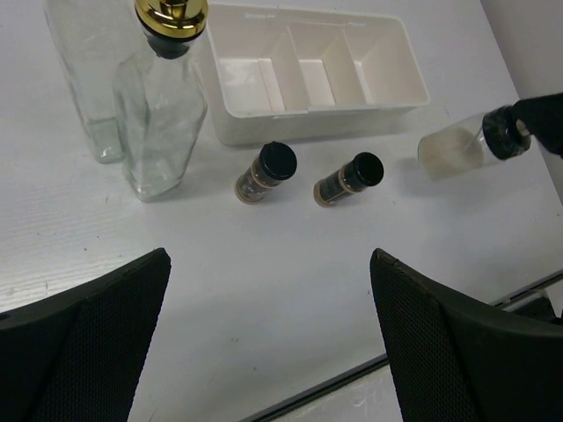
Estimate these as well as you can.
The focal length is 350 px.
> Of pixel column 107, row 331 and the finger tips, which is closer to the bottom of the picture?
Pixel column 107, row 331
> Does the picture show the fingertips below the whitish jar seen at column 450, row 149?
Yes
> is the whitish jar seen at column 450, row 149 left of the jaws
No
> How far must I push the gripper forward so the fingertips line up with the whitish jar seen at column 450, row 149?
0.237 meters
